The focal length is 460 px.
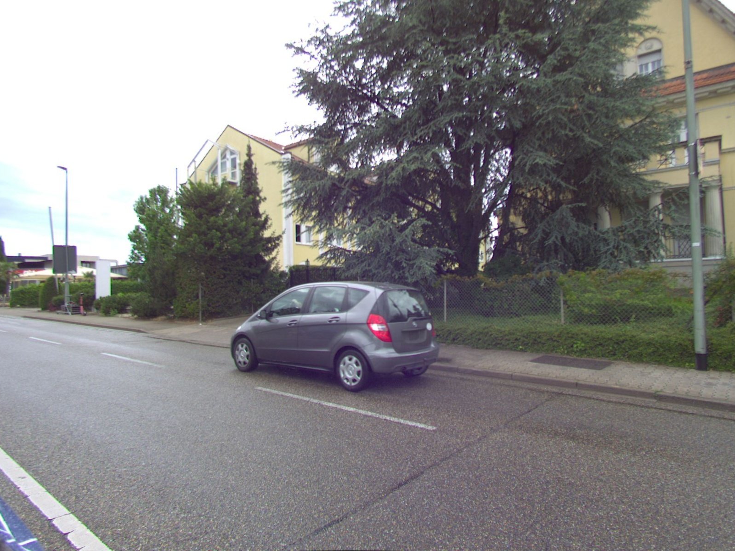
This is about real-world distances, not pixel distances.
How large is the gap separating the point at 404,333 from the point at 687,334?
5374 millimetres

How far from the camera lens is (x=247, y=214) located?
72.1 feet

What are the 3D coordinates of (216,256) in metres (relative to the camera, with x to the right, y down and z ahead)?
(-6.17, -0.76, 18.52)

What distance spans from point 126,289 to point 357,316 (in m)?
42.2

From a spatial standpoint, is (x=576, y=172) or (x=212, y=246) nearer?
(x=576, y=172)

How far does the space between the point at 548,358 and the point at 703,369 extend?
241 centimetres

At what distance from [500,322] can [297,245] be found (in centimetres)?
2603

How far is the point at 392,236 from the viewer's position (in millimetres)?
12622

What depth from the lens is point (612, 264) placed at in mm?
11857

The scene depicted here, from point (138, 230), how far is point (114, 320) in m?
25.4

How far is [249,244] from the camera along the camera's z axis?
21.0m

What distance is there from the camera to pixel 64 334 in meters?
15.9

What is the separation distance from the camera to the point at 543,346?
9.47m

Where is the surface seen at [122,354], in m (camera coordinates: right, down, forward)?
(-5.68, 1.78, 10.46)

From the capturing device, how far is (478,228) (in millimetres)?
15621

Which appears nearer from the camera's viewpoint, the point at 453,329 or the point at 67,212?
the point at 453,329

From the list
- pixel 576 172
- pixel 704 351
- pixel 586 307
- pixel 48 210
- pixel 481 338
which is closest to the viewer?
pixel 481 338

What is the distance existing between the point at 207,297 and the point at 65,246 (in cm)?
1544

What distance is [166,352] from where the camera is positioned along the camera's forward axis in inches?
427

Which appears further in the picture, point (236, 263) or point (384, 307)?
point (236, 263)

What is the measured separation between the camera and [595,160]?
11521 mm

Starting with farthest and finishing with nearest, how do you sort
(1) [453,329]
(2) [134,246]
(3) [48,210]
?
(2) [134,246] > (3) [48,210] > (1) [453,329]

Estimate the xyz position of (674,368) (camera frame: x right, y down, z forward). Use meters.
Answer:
(5.17, 1.53, 7.91)
